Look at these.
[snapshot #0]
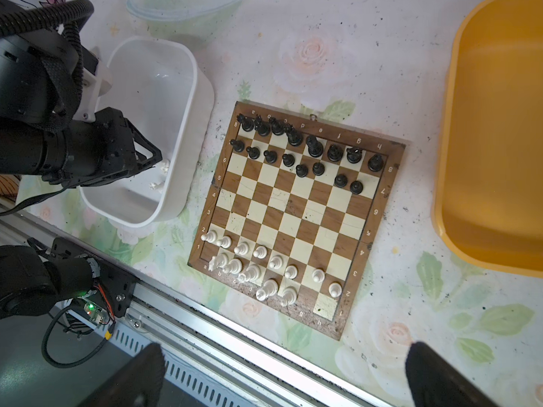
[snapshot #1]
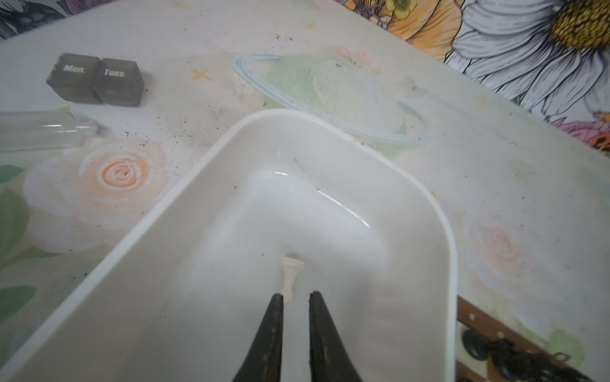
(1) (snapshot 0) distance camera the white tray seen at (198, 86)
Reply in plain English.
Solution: Somewhere near 345 mm.
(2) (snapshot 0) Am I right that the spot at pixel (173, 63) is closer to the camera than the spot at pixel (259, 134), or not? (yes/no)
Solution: No.
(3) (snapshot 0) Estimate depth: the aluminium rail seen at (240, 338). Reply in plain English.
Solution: 365 mm from the camera.
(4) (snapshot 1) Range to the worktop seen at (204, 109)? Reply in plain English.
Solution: I'd say 224 mm.
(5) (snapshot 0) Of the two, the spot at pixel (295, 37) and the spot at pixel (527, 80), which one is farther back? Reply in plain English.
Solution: The spot at pixel (295, 37) is farther.
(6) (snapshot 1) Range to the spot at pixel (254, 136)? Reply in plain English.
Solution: The camera is 167 mm from the spot at pixel (254, 136).
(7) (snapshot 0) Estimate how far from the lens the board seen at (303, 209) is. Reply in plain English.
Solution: Roughly 328 mm.
